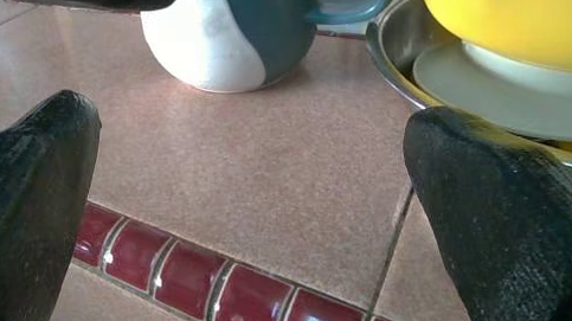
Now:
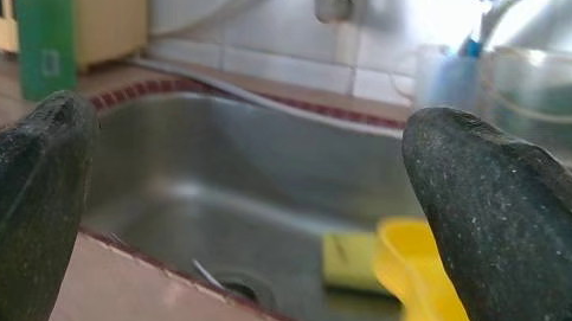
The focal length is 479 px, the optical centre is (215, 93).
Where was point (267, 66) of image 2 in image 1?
out of view
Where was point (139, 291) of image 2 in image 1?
hidden
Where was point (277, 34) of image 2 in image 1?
out of view
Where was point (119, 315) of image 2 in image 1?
hidden
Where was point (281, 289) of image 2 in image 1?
hidden
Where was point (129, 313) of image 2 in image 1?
hidden
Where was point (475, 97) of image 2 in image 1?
out of view
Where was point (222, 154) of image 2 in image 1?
out of view
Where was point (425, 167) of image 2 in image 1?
on the gripper
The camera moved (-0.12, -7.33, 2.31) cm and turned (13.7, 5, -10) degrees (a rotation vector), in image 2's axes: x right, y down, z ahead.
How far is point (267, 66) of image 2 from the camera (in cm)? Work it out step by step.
Match in image 1: out of view, so can't triangulate
Depth ≈ 65.7 cm
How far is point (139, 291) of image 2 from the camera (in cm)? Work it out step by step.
Match in image 1: hidden, so can't triangulate
Depth ≈ 24.5 cm
